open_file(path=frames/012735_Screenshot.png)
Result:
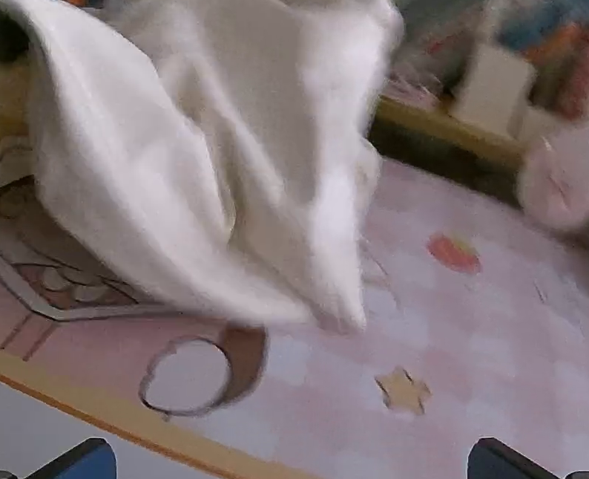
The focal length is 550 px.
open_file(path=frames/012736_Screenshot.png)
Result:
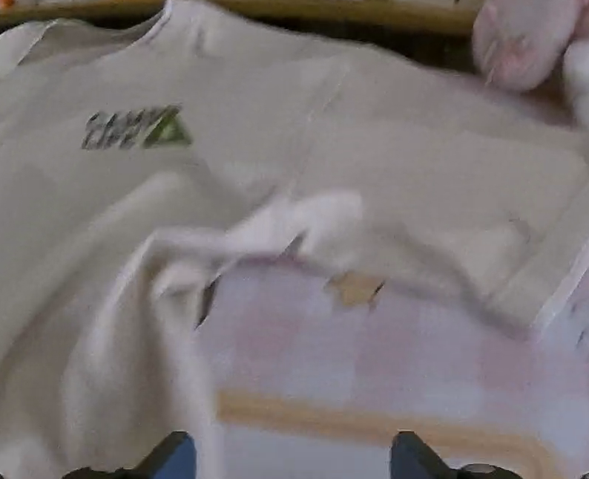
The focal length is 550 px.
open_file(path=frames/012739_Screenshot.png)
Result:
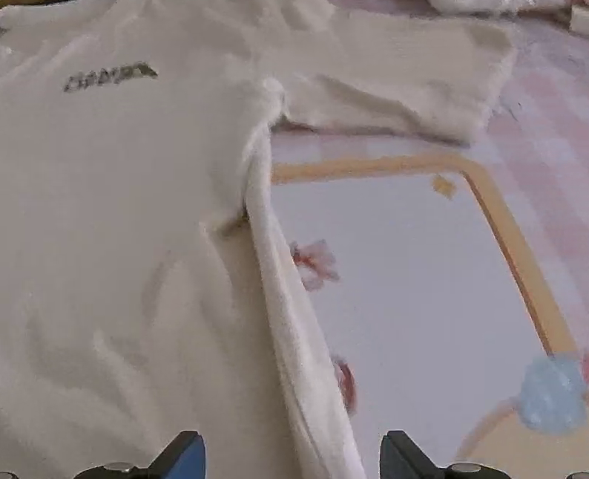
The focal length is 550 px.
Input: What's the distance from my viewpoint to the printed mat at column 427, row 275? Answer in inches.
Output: About 9.5 inches from the camera.
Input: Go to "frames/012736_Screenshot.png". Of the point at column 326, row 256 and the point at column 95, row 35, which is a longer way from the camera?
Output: The point at column 95, row 35 is more distant.
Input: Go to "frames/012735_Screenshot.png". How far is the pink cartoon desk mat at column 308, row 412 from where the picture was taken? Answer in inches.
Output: Somewhere near 8.8 inches.
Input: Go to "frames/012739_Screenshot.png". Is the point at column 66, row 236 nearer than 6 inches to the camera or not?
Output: no
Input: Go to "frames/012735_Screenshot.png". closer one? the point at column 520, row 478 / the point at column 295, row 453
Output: Pretty sure it's the point at column 520, row 478.
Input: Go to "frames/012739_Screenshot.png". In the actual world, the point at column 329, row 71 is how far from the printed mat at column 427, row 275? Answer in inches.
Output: The distance is about 8.0 inches.
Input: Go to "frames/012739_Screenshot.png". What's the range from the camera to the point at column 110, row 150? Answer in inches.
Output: 12.8 inches, roughly.
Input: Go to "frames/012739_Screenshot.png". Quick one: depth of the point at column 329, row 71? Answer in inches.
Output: Its depth is about 15.3 inches.
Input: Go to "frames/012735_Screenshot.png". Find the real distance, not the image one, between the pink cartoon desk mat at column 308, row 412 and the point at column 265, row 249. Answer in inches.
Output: I get 3.1 inches.
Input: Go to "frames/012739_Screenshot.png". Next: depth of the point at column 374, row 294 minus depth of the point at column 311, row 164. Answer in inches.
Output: Estimated -2.7 inches.
